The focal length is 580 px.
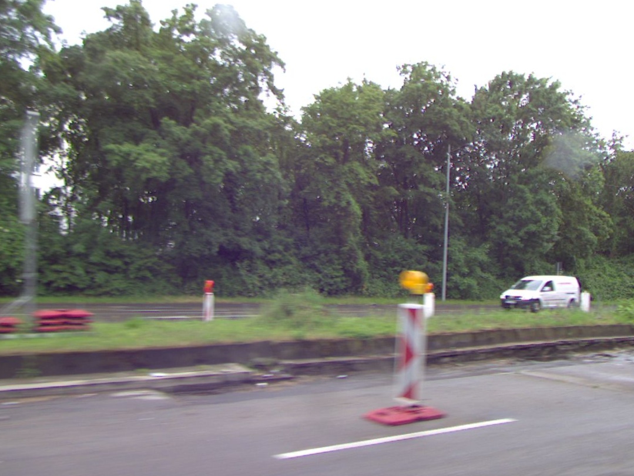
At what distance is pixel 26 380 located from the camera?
7.20m

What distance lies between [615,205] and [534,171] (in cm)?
2384

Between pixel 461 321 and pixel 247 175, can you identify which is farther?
pixel 247 175

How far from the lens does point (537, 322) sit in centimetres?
1420

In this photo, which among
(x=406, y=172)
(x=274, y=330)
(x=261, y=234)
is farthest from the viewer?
(x=406, y=172)

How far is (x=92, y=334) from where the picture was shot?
898 centimetres

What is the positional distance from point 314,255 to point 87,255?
44.5ft

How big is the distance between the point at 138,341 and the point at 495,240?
37.5 meters

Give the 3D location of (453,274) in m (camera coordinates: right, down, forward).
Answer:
(8.84, 2.33, 38.65)

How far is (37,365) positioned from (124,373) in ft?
3.85

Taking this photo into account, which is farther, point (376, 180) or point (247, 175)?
point (376, 180)

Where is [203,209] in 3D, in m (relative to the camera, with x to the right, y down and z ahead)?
(-5.92, -1.43, 29.80)

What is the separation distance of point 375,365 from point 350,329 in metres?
0.82

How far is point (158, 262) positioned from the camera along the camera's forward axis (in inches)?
1281

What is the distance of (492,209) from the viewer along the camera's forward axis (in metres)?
48.9

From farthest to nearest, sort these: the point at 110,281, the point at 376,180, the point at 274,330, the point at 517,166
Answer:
the point at 517,166 > the point at 376,180 > the point at 110,281 > the point at 274,330

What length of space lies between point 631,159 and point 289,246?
131 ft

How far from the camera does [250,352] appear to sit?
9566 mm

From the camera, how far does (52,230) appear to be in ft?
92.5

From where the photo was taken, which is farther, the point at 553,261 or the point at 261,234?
the point at 553,261

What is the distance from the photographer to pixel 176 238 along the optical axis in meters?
29.3

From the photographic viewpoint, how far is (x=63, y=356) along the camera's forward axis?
25.7ft

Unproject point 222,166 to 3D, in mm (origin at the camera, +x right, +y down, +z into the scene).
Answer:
(-4381, -3132, 26568)
